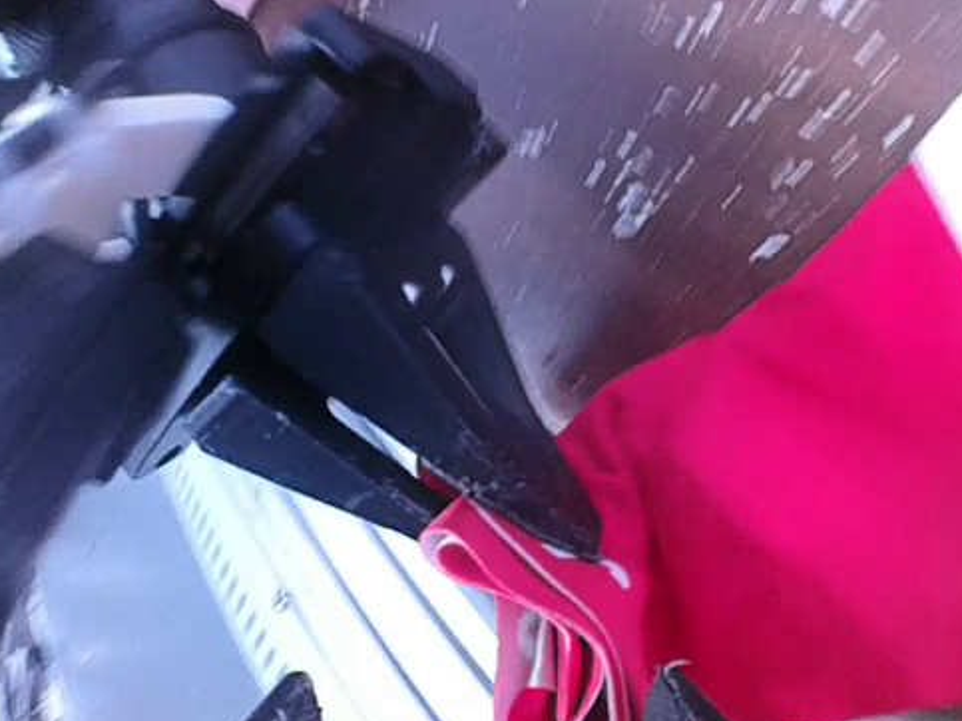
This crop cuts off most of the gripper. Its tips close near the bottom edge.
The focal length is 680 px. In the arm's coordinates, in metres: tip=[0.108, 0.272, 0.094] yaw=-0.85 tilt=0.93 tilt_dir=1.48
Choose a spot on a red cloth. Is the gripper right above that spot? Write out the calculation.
Red cloth: pixel (813, 482)
Going straight down, the gripper lands at: (589, 667)
Offset right in the image ≈ 0.031 m
Offset up in the image ≈ 0.032 m
Image right, in the arm's axes = (cos(yaw), sin(yaw)) = (cos(-0.85), sin(-0.85)) = (0.660, -0.751)
Image up, in the arm's axes = (-sin(yaw), cos(yaw)) = (0.751, 0.660)
Move = offset right × image right + offset up × image up = 0.031 × (0.660, -0.751) + 0.032 × (0.751, 0.660) = (0.044, -0.002) m
New position = tip + move = (0.108, 0.272) + (0.044, -0.002) = (0.152, 0.270) m
Distance to move = √(0.044² + (-0.002)²) = 0.044 m
Lined up (within 0.02 m)? 0.044 ≥ 0.02, so no
